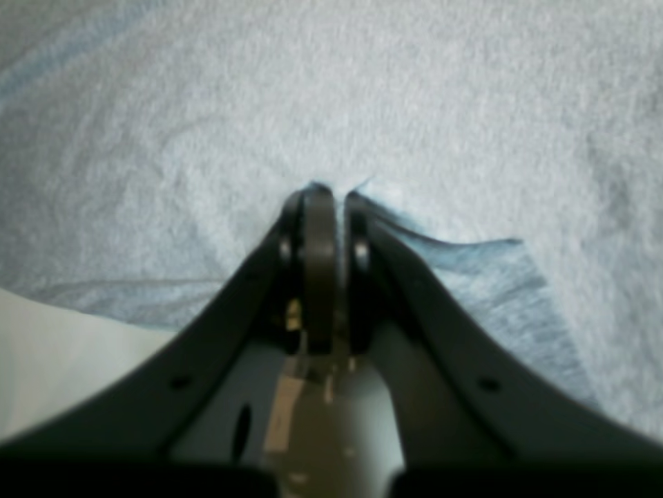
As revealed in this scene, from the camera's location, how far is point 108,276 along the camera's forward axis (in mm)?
263

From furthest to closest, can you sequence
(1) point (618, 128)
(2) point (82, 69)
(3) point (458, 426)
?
(2) point (82, 69) → (1) point (618, 128) → (3) point (458, 426)

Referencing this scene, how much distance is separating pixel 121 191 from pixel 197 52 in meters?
0.110

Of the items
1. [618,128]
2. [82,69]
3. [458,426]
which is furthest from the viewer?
[82,69]

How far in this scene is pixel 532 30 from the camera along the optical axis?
21.2cm

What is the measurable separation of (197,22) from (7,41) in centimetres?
16.8

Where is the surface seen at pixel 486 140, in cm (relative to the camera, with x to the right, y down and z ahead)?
(8.7, -6.1, 21.2)

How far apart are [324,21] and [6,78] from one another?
250mm

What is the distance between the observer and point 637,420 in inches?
7.01

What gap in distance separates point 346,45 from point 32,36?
0.251m

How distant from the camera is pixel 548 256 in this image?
0.636ft

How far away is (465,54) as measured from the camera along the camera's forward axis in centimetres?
22.0

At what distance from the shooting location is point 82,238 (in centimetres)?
27.1

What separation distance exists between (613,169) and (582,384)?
4.32 inches

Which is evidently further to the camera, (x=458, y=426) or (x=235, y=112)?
(x=235, y=112)

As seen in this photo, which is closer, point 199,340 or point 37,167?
point 199,340

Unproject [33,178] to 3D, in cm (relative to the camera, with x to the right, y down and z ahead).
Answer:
(-22.3, -5.3, 28.3)

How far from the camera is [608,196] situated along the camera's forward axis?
19.0 cm

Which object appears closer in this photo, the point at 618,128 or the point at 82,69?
the point at 618,128

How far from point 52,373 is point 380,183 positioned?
0.272 m

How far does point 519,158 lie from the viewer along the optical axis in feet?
0.680

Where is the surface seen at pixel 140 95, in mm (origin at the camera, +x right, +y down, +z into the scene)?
(-135, -108, 267)

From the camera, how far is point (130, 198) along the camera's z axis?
0.859ft
